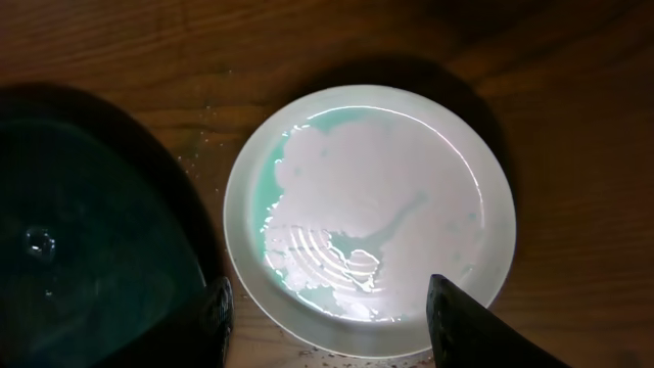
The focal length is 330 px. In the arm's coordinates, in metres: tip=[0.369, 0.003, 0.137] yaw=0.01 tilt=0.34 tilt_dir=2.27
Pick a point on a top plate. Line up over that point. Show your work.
Top plate: pixel (369, 202)
Spot straight below the gripper: (368, 201)
Error right in the image ≈ 0.001 m
Error up in the image ≈ -0.001 m
Image right, in the arm's axes = (cos(yaw), sin(yaw)) = (cos(0.01), sin(0.01)) = (1.000, 0.010)
Image up, in the arm's axes = (-sin(yaw), cos(yaw)) = (-0.010, 1.000)
Move = error right · image right + error up · image up = 0.001 · (1.000, 0.010) + (-0.001) · (-0.010, 1.000) = (0.001, -0.001) m
Target = tip + move = (0.369, 0.003) + (0.001, -0.001) = (0.370, 0.002) m
Distance to move = √(0.001² + (-0.001)²) = 0.001 m
Lined up before the move (within 0.02 m)? 0.001 < 0.02, so yes
